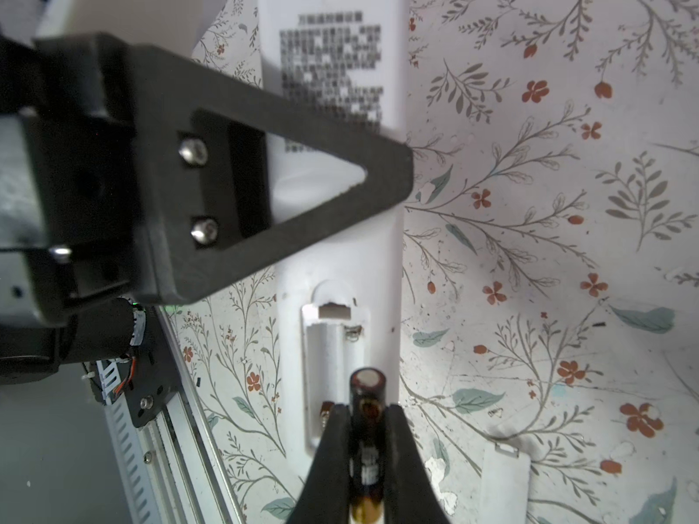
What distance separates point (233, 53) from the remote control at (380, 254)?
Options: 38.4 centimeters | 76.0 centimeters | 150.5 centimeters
38.4 centimeters
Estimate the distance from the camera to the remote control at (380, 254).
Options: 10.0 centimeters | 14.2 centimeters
10.0 centimeters
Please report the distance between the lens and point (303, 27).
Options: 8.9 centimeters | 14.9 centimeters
8.9 centimeters
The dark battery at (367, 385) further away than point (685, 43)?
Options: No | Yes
No
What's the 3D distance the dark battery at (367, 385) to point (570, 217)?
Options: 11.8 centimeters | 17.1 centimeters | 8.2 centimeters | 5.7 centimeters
17.1 centimeters
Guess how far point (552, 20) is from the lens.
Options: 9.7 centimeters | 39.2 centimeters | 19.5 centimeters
19.5 centimeters
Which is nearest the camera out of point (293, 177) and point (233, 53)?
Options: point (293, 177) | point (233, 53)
point (293, 177)
